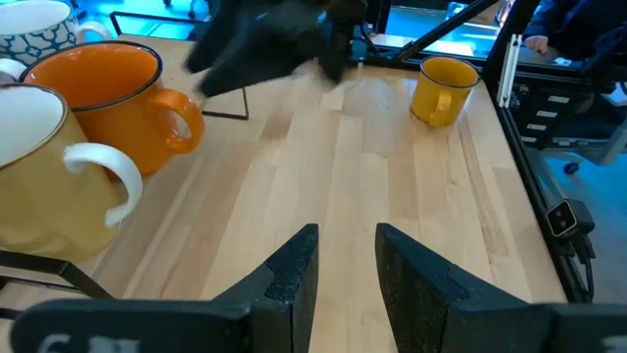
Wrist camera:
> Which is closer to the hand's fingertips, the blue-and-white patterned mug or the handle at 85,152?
The answer is the handle.
